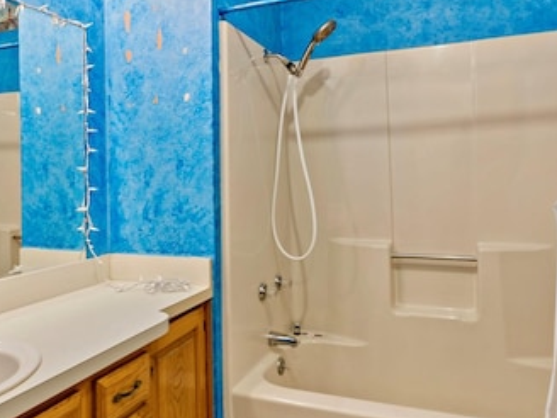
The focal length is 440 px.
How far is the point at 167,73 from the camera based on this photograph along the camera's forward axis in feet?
5.89

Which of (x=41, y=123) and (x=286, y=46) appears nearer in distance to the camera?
(x=41, y=123)

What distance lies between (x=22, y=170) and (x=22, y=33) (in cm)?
51

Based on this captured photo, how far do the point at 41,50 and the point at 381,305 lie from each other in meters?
1.95

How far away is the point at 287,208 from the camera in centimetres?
243

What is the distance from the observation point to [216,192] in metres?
1.79

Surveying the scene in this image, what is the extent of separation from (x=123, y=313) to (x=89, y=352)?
0.32m

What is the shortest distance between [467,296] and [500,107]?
924 millimetres

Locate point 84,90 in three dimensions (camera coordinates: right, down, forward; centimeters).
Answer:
(-84, -52, 183)

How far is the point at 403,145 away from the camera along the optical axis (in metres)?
2.29

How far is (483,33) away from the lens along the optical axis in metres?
2.24

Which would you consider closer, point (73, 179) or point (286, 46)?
point (73, 179)

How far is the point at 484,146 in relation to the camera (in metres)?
2.16

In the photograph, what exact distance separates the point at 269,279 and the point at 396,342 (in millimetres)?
712

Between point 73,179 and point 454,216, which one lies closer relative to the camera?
point 73,179

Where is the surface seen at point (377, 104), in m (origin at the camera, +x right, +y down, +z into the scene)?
(0.52, -0.56, 2.32)

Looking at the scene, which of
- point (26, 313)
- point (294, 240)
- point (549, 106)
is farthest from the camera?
point (294, 240)

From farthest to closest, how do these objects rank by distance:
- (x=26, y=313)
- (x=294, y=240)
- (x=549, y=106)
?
(x=294, y=240) > (x=549, y=106) > (x=26, y=313)

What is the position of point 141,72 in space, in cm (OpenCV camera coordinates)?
(-59, -60, 184)

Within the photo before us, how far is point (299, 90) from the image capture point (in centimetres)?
245

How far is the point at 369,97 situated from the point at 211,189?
1075mm

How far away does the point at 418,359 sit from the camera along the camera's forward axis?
2270mm

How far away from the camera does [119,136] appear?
6.22ft
